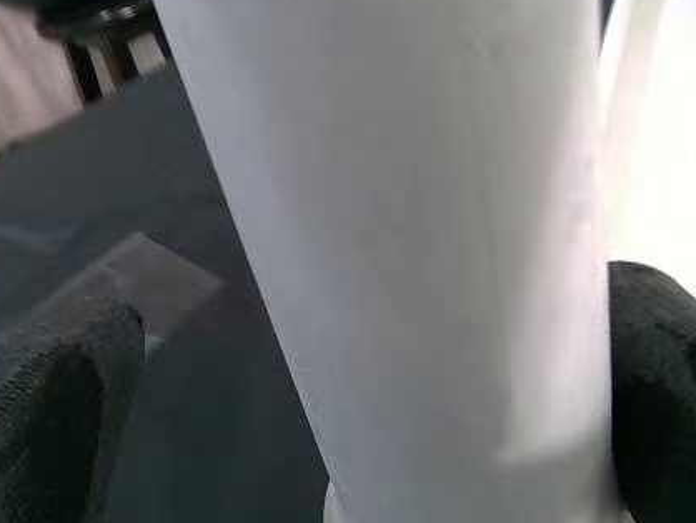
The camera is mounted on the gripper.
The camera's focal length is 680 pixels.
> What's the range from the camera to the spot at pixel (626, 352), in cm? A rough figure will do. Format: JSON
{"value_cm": 8}
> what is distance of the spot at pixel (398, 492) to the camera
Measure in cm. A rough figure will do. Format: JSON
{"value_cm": 8}
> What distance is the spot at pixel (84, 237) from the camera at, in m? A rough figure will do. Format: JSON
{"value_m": 0.34}
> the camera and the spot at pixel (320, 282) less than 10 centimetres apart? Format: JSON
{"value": true}
